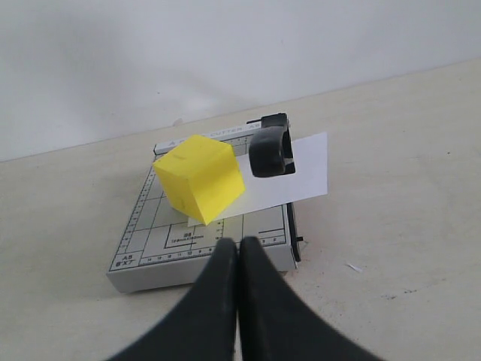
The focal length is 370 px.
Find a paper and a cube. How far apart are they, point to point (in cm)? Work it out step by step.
Paper: at (264, 193), depth ≈ 38.8 cm
Cube: at (199, 174), depth ≈ 35.0 cm
Offset in the image plane ≈ 6.8 cm
Depth offset = 38.8 - 35.0 = 3.8 cm
Total distance = √(offset in the image plane² + depth offset²) = √(6.8² + 3.8²) = 7.8 cm
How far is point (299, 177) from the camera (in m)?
0.393
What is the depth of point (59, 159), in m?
0.704
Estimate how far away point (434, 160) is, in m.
0.420
